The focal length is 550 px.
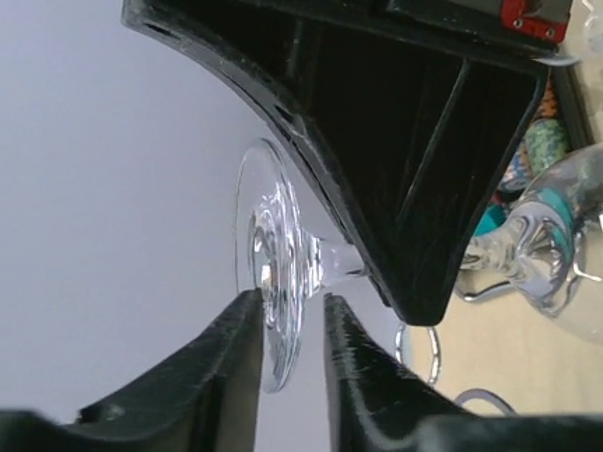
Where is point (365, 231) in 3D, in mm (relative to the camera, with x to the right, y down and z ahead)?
(17, 1, 145)

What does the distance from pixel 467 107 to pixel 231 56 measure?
0.210 ft

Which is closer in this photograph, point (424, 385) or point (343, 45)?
point (424, 385)

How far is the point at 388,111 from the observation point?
0.439 feet

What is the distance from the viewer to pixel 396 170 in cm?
14.1

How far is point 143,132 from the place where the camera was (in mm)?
674

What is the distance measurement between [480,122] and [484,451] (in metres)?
0.123

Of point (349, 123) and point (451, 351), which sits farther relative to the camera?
point (451, 351)

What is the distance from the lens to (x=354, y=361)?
0.096 meters

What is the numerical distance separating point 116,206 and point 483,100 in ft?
1.844

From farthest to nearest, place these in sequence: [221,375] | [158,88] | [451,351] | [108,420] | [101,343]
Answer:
[158,88]
[451,351]
[101,343]
[221,375]
[108,420]

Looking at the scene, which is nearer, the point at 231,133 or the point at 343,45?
the point at 343,45

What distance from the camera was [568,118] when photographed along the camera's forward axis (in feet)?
1.587

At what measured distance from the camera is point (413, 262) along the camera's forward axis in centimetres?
15.5

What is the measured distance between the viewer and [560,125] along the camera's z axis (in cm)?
48.6

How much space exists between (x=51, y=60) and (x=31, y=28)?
0.146 feet

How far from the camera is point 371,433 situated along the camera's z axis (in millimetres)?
60

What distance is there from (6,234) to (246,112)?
330 millimetres

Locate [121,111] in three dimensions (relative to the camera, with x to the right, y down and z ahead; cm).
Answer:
(-21.9, -14.0, 66.9)

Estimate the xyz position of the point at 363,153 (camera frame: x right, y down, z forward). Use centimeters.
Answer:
(1.5, -1.8, 13.6)

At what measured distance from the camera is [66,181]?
0.620 metres

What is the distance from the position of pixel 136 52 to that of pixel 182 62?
0.194 ft

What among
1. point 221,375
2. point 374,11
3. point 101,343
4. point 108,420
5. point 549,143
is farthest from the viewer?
point 101,343
